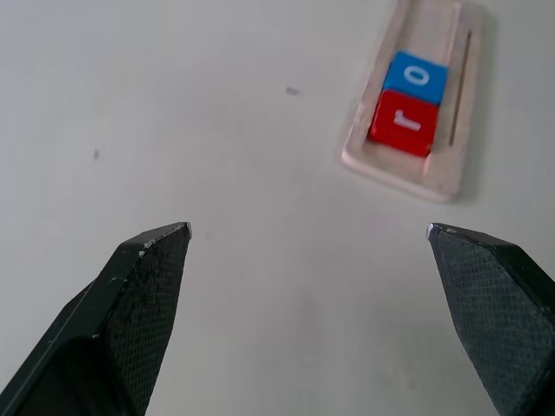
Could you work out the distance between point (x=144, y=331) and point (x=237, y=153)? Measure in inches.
4.3
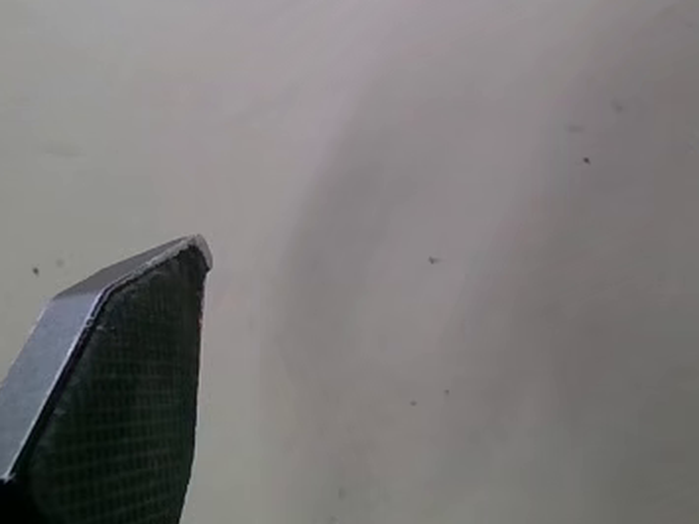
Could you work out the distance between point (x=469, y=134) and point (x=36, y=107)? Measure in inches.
4.2
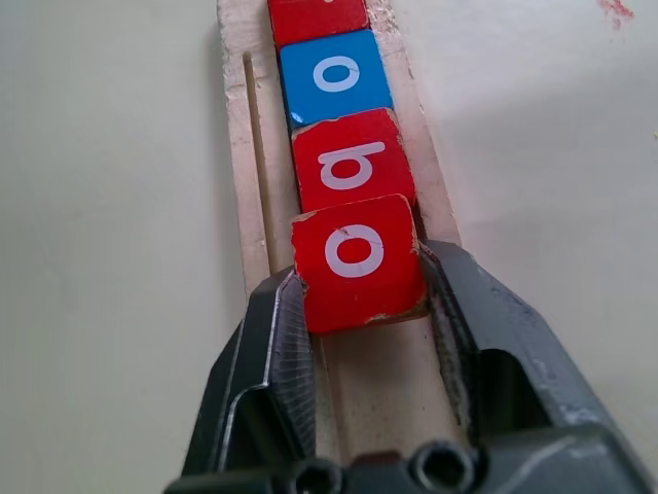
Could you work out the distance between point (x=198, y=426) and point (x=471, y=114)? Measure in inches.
4.7
